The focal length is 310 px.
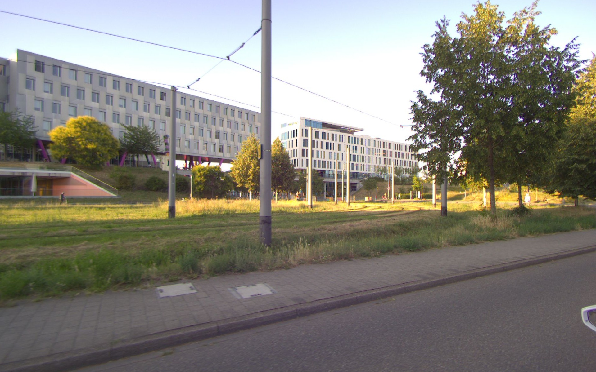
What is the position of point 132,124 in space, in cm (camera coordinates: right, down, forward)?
(-3451, -1259, 6267)

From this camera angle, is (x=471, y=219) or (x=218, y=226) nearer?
(x=218, y=226)

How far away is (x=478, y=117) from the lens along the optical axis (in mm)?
10088

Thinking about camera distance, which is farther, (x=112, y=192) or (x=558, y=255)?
(x=112, y=192)

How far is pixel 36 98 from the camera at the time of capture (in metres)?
60.2

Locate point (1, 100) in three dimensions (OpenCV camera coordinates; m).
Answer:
(-60.89, -17.14, 62.20)

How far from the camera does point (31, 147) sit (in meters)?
65.2

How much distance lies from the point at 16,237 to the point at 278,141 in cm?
4334

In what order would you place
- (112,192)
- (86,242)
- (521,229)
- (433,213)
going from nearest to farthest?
1. (86,242)
2. (521,229)
3. (433,213)
4. (112,192)

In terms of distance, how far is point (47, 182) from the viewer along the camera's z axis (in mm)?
52867

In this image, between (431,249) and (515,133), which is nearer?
(431,249)

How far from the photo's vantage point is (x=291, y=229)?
920 centimetres

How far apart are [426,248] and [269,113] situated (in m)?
5.34

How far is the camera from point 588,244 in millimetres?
8978

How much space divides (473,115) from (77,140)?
58.4 metres

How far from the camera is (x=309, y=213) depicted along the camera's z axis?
15.6m

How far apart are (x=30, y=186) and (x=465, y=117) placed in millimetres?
57693

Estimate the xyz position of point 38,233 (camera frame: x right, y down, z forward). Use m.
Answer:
(-6.95, 1.17, 8.11)

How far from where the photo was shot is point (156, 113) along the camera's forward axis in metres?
77.6

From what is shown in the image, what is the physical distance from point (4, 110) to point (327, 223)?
6810 centimetres

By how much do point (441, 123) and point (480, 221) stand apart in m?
4.04

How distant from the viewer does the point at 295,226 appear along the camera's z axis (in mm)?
9932

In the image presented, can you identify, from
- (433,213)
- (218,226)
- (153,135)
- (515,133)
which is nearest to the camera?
(218,226)
